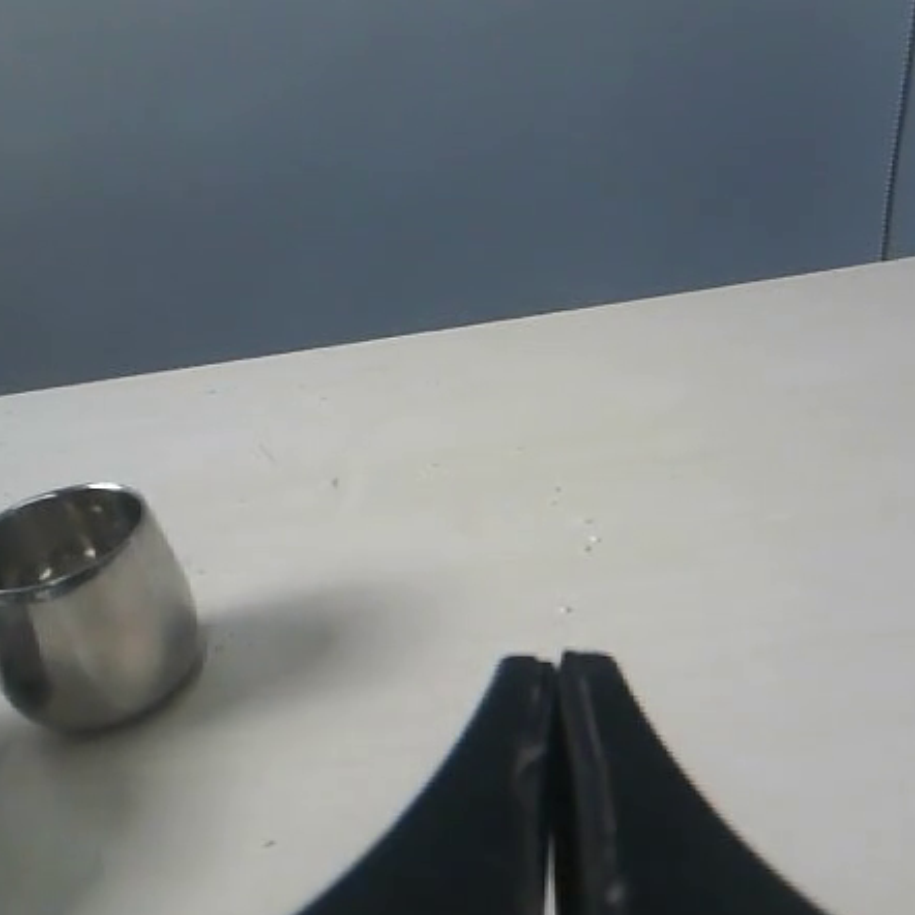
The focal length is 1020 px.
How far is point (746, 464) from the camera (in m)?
0.499
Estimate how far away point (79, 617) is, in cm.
35.8
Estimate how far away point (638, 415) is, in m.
0.554
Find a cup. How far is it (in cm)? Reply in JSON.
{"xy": [73, 580], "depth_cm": 35.3}
